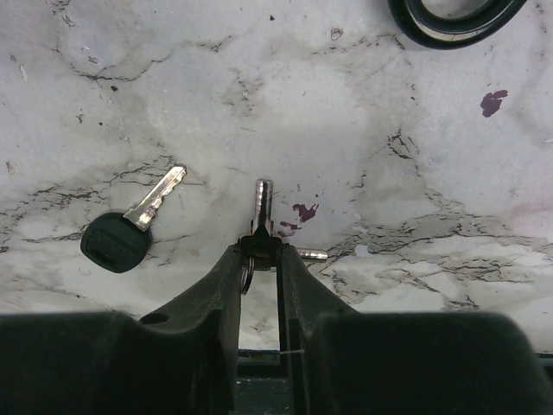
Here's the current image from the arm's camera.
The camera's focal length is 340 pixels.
Question: How far are you from the silver key at (141, 215)? Measure from the fingertips. Report lengths in inches. Just the number.
Answer: 2.2

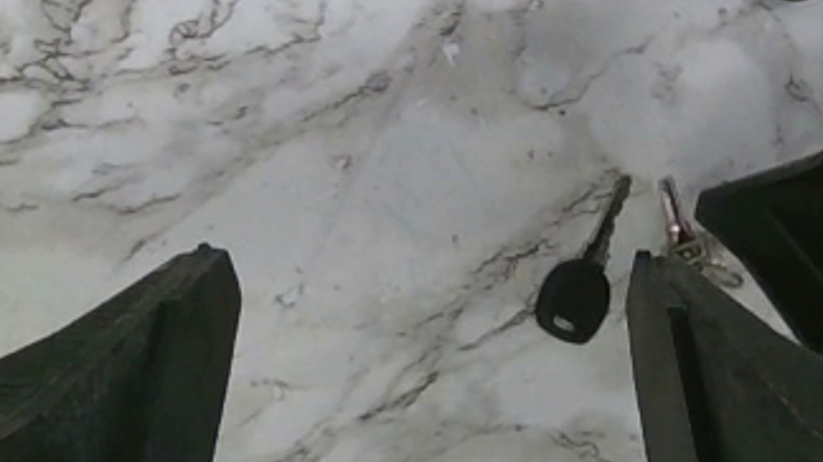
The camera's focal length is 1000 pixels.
Question: How far are you from the key at (572, 305)? Measure from the fingertips. Report lengths in inches. Just the number.
Answer: 8.2

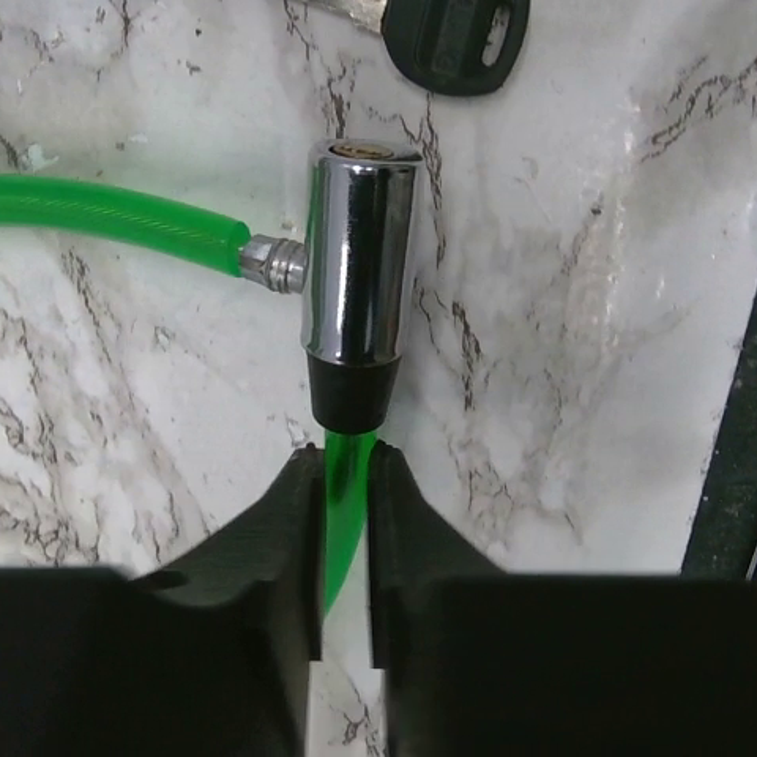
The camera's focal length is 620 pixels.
Question: How far are you from the metal fitting at (273, 264)? Measure from the fingertips. Report lengths in inches. Just the number.
Answer: 2.0

